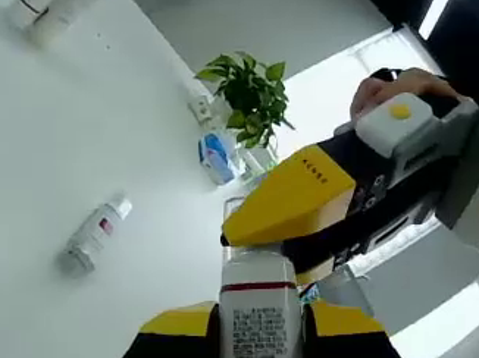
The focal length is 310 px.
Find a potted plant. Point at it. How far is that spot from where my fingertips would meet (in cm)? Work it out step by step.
Where the fingertips would meet: at (251, 282), depth ≈ 12.4 cm
Potted plant: at (251, 90), depth ≈ 106.8 cm
Ahead = object depth - fingertip depth = 106.8 - 12.4 = 94.4 cm
Right of the fingertips ≈ -1.8 cm
Down from the fingertips ≈ -30.5 cm
Total distance = sqrt(ahead^2 + right^2 + down^2) = sqrt(94.4^2 + (-1.8)^2 + (-30.5)^2) = 99.2 cm
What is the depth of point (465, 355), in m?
1.748
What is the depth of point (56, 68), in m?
0.327
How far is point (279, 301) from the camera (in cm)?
9.2
